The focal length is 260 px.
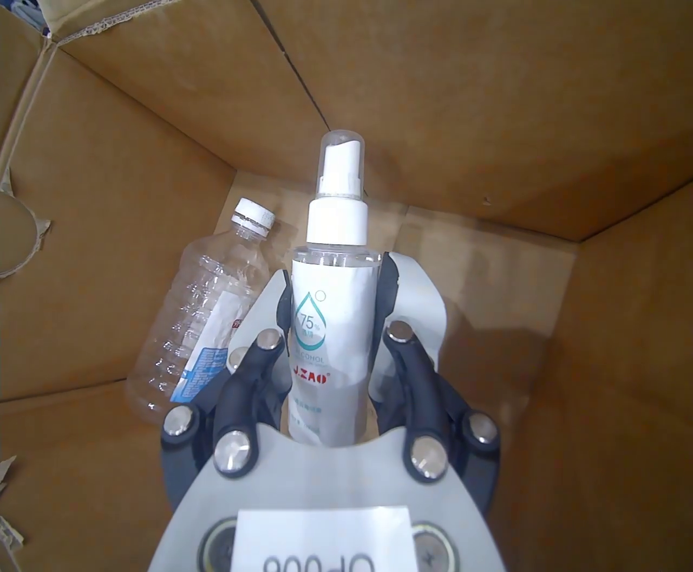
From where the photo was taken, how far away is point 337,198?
0.346 ft

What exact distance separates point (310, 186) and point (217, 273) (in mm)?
109

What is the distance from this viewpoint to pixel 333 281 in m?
0.101

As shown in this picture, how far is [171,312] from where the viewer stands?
0.193 meters

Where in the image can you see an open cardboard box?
(459,97)

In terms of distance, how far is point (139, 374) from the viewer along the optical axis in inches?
7.47

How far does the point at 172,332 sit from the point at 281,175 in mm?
157

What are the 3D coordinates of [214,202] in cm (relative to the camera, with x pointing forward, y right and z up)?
(25.6, -12.7, 6.8)

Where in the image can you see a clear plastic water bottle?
[200,320]

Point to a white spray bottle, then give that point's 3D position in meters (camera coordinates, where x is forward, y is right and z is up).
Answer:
[335, 280], at (0.101, -0.003, -0.003)

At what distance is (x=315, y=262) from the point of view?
103 mm

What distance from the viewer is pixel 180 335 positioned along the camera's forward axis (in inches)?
7.31

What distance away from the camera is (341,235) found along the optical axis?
10.4cm

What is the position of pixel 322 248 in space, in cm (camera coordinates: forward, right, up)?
(10.5, -0.8, 1.0)

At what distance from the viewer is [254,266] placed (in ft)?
0.667

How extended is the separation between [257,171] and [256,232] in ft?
0.247
